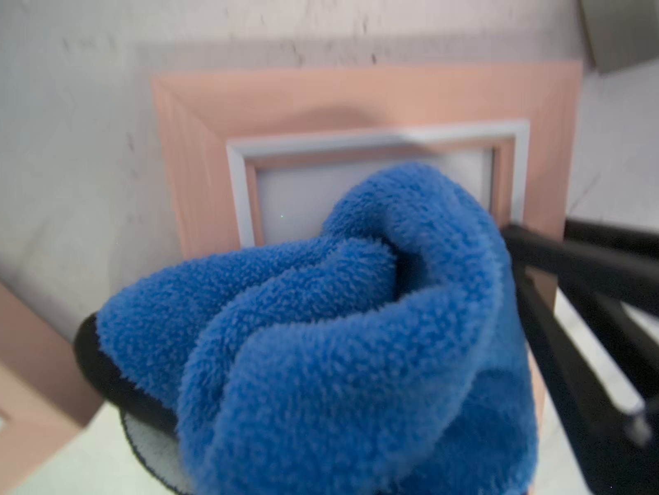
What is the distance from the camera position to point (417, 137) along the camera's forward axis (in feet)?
0.346

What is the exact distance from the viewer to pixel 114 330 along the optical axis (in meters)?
0.068

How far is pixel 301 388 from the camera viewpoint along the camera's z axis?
0.179ft

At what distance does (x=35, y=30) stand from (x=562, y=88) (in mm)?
184

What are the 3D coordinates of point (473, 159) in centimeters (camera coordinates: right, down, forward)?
(5.7, -3.3, 11.3)

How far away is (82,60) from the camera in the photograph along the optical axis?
8.3 cm

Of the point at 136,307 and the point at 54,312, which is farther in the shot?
the point at 54,312

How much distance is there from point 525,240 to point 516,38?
7.4cm

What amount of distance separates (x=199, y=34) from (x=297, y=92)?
3.6 centimetres

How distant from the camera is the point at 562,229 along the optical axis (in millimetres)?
124

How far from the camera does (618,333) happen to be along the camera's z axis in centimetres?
10.1

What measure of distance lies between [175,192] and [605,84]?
0.183 m

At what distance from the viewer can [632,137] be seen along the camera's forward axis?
136 millimetres

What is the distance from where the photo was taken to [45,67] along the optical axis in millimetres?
81

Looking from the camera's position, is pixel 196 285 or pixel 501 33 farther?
pixel 501 33

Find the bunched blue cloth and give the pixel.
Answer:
(351,322)

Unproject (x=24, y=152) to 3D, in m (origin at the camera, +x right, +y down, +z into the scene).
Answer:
(-0.099, -0.029, 0.084)

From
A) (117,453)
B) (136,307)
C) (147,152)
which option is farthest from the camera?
(117,453)
